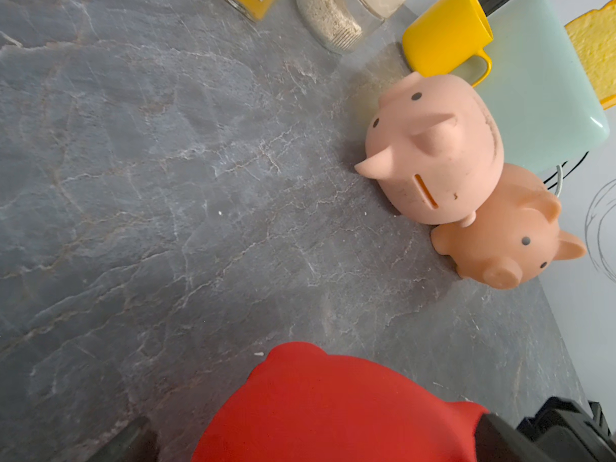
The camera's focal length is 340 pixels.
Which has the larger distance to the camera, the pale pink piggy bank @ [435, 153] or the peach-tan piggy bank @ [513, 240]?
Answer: the peach-tan piggy bank
